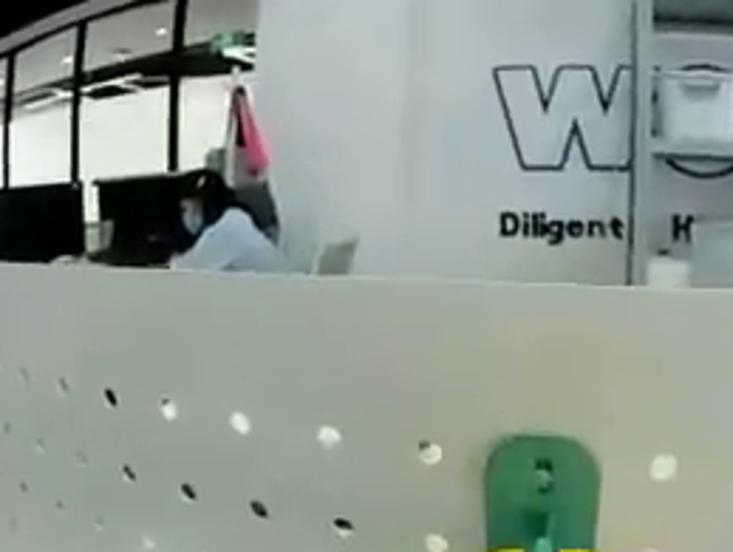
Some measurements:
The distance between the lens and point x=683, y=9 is 1.80 meters.
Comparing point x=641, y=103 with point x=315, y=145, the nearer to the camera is point x=641, y=103.
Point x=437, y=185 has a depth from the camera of 2.61 meters.
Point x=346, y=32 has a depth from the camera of 2.42 meters.
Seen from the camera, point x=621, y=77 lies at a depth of 2.22 meters.
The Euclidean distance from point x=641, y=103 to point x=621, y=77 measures 0.64 meters.
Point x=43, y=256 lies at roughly 2.48 meters from the camera.
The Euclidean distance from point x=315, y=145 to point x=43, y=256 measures 1.37 meters.
